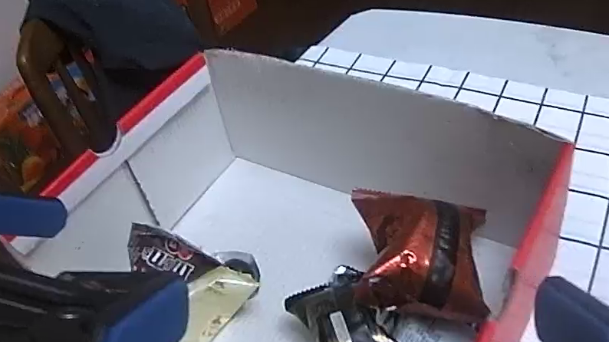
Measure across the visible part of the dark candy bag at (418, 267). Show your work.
True span ≈ 6.4 cm
Edge pixels: (413, 311), (427, 199)
Apparent span = √((427 - 413)² + (311 - 199)²) = 113 px
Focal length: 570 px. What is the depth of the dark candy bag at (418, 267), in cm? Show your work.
Depth = focal length · true span / apparent span = 570 · 6.4 / 113 = 32.3 cm
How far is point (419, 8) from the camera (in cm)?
211.0
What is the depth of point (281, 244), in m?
0.410
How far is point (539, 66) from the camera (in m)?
0.534
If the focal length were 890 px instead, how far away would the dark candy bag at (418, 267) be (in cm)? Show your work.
Depth = focal length · true span / apparent span = 890 · 6.4 / 113 = 50.4 cm
